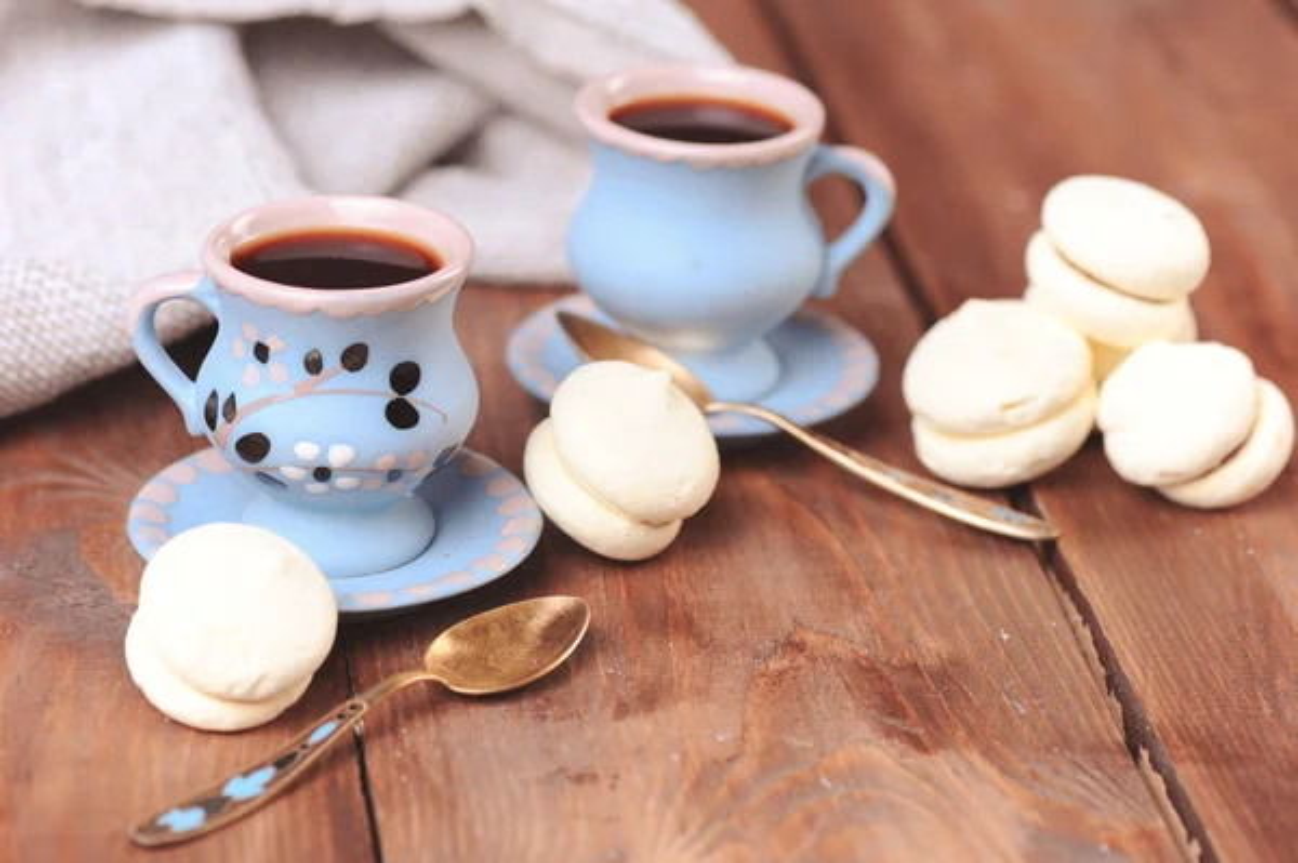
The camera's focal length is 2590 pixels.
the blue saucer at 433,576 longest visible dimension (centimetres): 11.1
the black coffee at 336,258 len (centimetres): 5.6
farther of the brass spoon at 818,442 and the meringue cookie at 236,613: brass spoon
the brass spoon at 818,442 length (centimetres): 15.8
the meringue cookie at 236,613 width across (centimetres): 4.8
